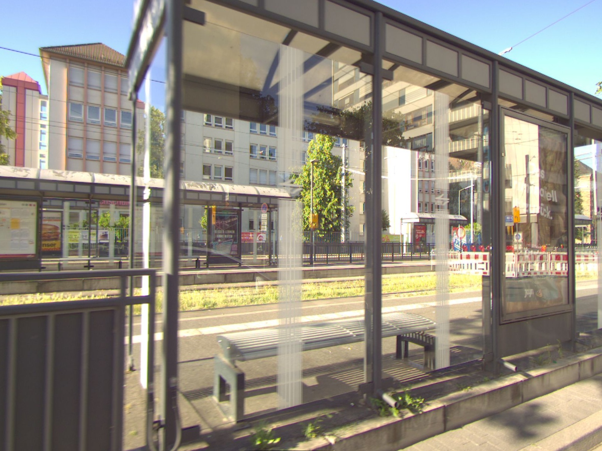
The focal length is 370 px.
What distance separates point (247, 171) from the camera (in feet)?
161

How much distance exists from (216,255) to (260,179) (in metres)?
36.5

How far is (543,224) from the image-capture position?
3851mm

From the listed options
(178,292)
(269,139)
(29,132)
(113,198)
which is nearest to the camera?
(269,139)

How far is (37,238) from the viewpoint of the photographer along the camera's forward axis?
11.6m

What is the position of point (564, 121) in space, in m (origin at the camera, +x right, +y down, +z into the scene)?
(2.83, -1.07, 4.09)

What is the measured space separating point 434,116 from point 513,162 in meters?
1.12

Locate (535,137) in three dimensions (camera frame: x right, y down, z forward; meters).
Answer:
(2.30, -0.83, 3.73)

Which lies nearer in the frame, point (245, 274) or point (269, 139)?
point (269, 139)

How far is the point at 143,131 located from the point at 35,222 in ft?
38.2

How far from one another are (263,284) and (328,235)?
32227mm

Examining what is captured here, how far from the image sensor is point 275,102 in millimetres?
2160

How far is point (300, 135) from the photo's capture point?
2.26m

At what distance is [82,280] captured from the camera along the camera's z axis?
31.8 ft

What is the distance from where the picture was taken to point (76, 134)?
33.7 meters

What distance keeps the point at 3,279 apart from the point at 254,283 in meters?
6.48

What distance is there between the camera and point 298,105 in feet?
7.46

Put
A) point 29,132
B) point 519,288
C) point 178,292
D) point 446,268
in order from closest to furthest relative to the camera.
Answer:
point 446,268 < point 519,288 < point 178,292 < point 29,132

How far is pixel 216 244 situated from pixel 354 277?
5564 millimetres

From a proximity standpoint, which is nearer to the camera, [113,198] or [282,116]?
[282,116]

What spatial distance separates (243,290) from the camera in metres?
10.5

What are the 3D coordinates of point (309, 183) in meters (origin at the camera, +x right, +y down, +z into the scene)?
(0.95, -4.81, 44.45)

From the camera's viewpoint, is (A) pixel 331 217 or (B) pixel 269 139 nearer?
(B) pixel 269 139
